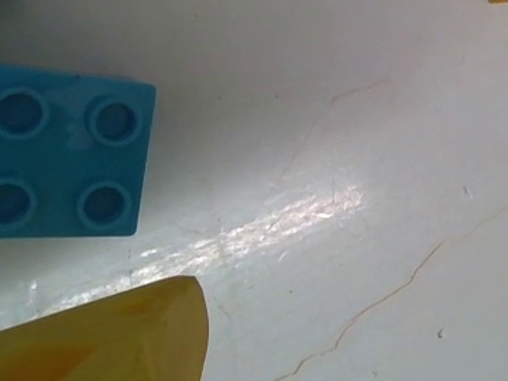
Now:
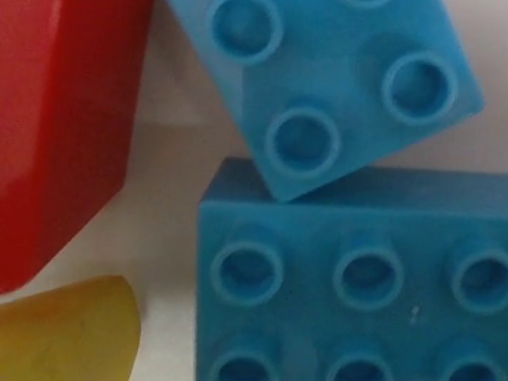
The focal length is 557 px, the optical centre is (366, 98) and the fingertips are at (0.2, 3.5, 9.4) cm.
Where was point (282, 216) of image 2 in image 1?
out of view
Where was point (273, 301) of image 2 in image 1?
out of view
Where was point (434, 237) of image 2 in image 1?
out of view
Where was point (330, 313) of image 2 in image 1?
out of view
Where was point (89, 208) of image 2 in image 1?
out of view
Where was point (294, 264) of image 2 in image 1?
out of view
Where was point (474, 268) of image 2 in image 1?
[10, 104]
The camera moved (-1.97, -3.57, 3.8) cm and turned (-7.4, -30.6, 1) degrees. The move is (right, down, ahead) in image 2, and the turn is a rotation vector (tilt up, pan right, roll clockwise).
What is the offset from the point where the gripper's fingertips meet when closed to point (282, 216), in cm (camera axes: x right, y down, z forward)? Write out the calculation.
In image 1: out of view, so can't triangulate
Depth ≈ 7.5 cm
Right of the camera = (x - centre x) · depth / focal length = (282 - 366) · 7.5 / 557 = -1.1 cm
Down from the camera = (y - centre y) · depth / focal length = (216 - 98) · 7.5 / 557 = 1.6 cm
Offset = (right, down, depth) - fingertips = (-1.1, 1.6, 7.5) - (0.2, 3.5, 9.4) = (-1.3, -1.9, -1.9) cm
Between the fingers? no
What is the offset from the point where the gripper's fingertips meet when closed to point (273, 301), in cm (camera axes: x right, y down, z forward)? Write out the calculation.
In image 1: out of view, so can't triangulate
Depth ≈ 7.7 cm
Right of the camera = (x - centre x) · depth / focal length = (273 - 366) · 7.7 / 557 = -1.3 cm
Down from the camera = (y - centre y) · depth / focal length = (301 - 98) · 7.7 / 557 = 2.8 cm
Offset = (right, down, depth) - fingertips = (-1.3, 2.8, 7.7) - (0.2, 3.5, 9.4) = (-1.5, -0.7, -1.7) cm
Between the fingers? maybe
